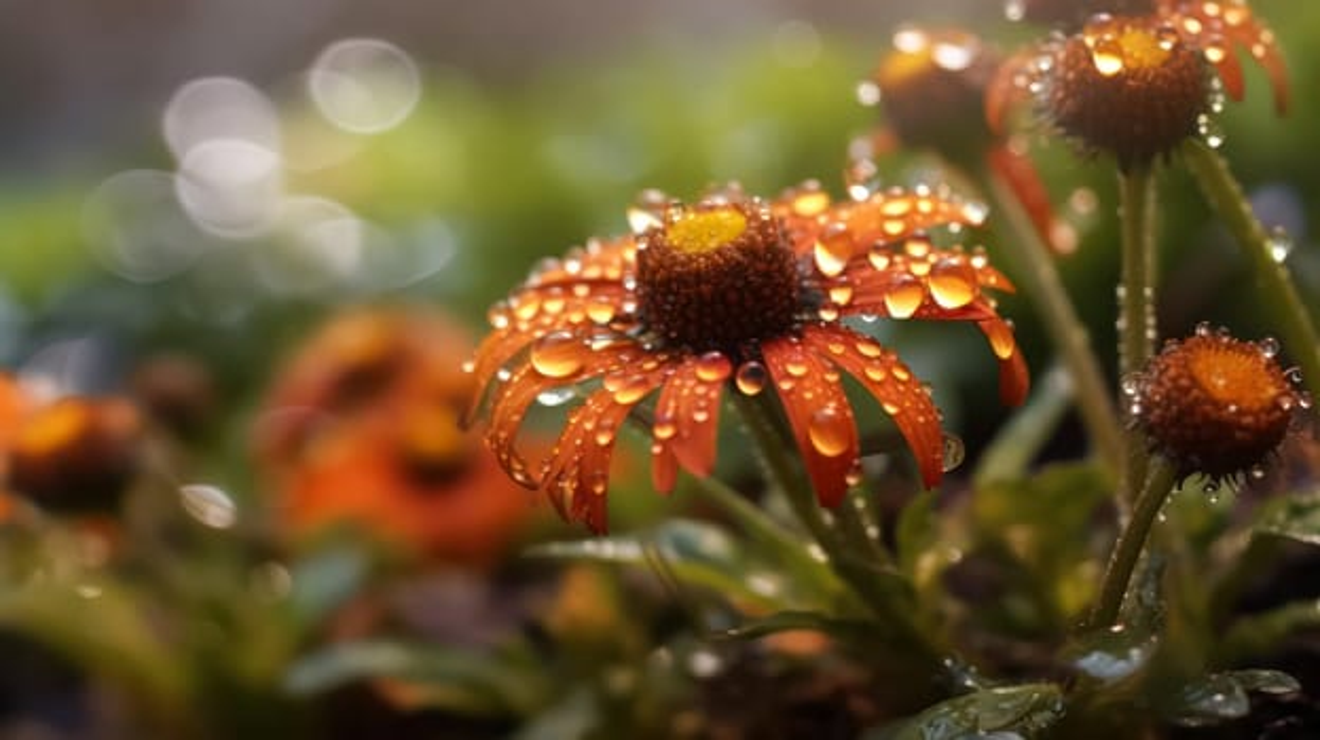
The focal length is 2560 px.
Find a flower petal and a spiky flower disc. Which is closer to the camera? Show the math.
Flower petal: pixel (555, 307), depth ≈ 32.0 cm
Spiky flower disc: pixel (1215, 404), depth ≈ 28.2 cm
Depths: 28.2 < 32.0
Closer: spiky flower disc
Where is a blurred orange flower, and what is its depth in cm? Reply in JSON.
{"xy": [386, 440], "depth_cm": 51.6}
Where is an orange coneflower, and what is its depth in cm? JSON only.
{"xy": [735, 333], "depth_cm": 30.9}
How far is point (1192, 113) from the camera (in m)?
0.309
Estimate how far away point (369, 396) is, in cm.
54.5
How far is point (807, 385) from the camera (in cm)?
29.2
